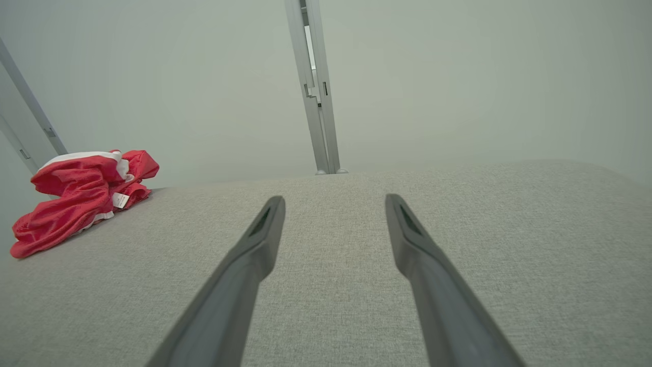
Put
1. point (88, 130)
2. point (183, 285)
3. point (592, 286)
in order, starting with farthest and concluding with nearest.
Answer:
point (88, 130) > point (183, 285) > point (592, 286)

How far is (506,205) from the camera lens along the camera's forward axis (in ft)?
1.041

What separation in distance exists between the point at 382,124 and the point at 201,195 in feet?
1.608

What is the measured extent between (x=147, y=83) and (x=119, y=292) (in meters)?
0.708

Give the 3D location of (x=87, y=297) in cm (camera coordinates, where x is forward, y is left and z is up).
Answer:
(28.0, 27.7, -13.5)

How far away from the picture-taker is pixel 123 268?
0.315m

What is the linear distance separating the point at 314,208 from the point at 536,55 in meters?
0.639

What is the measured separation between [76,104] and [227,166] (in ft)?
1.868

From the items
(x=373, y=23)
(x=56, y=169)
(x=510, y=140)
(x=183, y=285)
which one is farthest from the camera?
(x=510, y=140)

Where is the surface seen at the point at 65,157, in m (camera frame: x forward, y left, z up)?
(0.438, 0.474, 0.045)

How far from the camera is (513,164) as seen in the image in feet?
1.368

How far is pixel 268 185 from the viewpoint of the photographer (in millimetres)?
472

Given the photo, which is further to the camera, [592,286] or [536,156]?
[536,156]

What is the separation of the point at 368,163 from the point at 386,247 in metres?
0.510

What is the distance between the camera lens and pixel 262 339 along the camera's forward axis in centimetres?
21.1

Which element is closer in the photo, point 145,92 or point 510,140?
point 510,140

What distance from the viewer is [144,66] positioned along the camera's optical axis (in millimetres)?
730

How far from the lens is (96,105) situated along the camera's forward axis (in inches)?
32.24

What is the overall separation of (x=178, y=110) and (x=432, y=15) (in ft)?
2.476

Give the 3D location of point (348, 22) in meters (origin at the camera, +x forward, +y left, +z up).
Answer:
(0.601, -0.054, 0.383)

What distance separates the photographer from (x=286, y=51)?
654 millimetres

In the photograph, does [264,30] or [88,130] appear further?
[88,130]

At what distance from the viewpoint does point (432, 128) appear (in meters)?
0.687
